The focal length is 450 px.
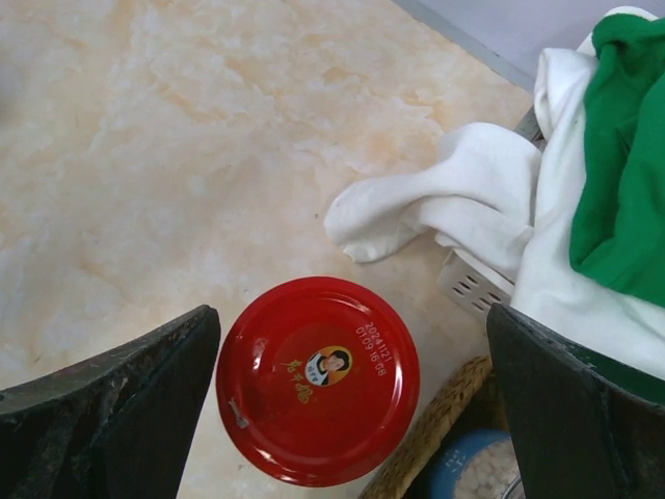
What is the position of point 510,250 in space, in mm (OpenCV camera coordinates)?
(83, 0, 203)

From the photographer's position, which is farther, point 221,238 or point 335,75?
point 335,75

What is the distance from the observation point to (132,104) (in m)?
0.337

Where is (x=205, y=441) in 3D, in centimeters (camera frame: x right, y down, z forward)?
(-7.3, 11.1, 26.3)

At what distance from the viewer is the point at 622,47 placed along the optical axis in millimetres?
203

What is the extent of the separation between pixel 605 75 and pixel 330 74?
0.660ft

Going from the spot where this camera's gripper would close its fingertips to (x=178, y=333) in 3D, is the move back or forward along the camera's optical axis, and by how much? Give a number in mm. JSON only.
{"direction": "back", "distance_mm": 28}

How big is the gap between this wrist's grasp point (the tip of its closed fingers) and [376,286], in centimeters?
14.5

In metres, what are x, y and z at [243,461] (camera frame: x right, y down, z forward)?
(-0.050, 0.121, 0.259)

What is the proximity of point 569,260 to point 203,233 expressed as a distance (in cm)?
22.4

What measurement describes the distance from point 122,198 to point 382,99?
0.199 meters

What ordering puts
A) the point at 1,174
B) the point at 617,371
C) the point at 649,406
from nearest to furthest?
the point at 649,406
the point at 617,371
the point at 1,174

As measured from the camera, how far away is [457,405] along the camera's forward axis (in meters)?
0.212

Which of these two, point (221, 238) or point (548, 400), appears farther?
point (221, 238)

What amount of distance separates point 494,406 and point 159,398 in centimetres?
20.4

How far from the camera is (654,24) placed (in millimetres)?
195

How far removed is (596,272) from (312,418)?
0.406ft

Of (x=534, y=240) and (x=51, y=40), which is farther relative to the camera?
(x=51, y=40)

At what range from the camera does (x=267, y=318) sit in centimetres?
14.4

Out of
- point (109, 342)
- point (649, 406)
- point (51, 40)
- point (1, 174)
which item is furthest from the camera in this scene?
point (51, 40)

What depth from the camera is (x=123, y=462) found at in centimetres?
9.2

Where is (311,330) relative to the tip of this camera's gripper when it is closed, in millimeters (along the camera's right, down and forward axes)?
(-14, 4, -4)

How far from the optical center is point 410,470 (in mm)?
201

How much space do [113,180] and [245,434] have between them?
9.53 inches

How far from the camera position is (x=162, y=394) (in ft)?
0.357

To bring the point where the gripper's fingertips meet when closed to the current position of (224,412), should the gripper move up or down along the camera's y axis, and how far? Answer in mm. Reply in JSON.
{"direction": "down", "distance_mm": 28}

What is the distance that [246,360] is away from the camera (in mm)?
140
